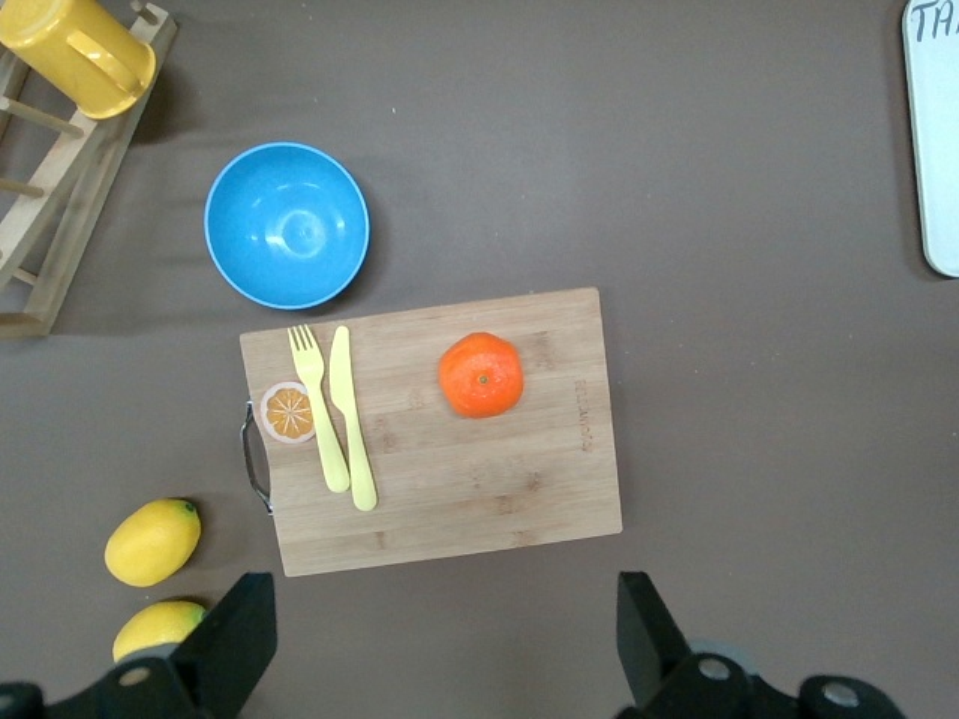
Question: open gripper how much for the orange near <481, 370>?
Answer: 7 cm

